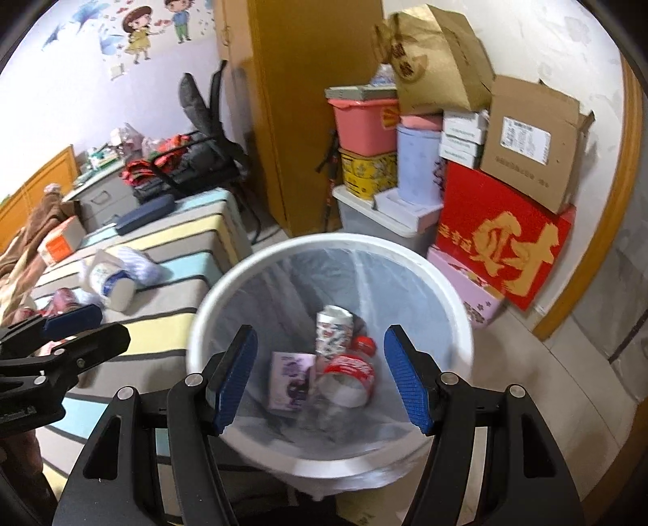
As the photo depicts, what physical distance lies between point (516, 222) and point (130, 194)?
143.1cm

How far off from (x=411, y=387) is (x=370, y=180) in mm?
847

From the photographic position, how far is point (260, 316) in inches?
11.00

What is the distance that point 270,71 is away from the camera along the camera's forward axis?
2.024 feet

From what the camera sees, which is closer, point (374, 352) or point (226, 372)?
point (226, 372)

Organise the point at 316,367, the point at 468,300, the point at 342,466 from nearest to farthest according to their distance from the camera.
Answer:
the point at 342,466, the point at 316,367, the point at 468,300

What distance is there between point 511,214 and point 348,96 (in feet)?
1.95

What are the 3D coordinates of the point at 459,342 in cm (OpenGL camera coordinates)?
(11.0, -5.7, -16.5)

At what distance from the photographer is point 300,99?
724 millimetres

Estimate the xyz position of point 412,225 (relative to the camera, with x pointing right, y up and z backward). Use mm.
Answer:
(290, 133, -716)

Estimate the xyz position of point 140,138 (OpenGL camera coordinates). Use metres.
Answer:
(-1.037, 0.765, -1.038)

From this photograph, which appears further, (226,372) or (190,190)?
(190,190)

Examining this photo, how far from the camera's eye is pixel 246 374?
0.309 feet

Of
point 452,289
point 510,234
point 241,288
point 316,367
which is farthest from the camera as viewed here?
point 510,234

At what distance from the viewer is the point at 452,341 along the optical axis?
0.573 ft

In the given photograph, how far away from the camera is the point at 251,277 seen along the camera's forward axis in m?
0.26

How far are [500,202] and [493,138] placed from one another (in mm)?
163

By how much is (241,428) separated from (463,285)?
753 millimetres

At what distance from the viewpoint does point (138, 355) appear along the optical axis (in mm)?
193

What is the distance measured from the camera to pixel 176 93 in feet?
3.33

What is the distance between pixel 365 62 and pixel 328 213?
2.236ft

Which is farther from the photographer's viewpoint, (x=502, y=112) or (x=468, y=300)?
(x=468, y=300)

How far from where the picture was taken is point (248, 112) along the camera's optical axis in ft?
2.75
